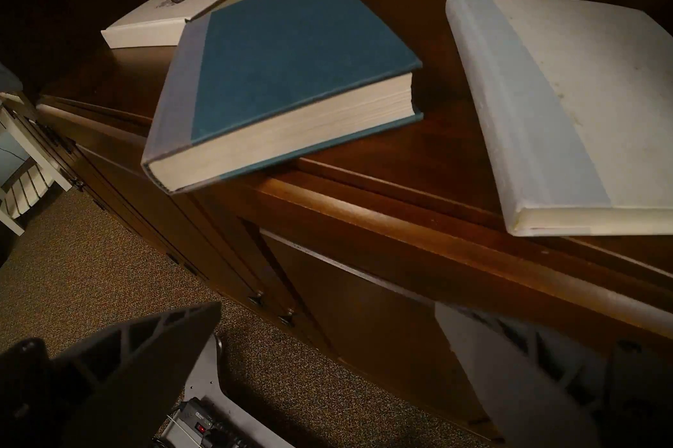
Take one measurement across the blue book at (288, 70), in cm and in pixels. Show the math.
Physical size ≈ 15.9 cm
Endpoints: (155, 111), (398, 37)
Size in pixels = sqrt((398 - 155)^2 + (111 - 37)^2) = 254 px
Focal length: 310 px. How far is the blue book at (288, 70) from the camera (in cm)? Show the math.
Depth = focal length * physical size / size in pixels = 310 * 15.9 / 254 = 19.4 cm
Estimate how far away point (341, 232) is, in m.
0.182
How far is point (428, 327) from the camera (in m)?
0.237
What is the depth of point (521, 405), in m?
0.061
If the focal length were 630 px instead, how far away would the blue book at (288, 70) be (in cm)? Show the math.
Depth = focal length * physical size / size in pixels = 630 * 15.9 / 254 = 39.4 cm
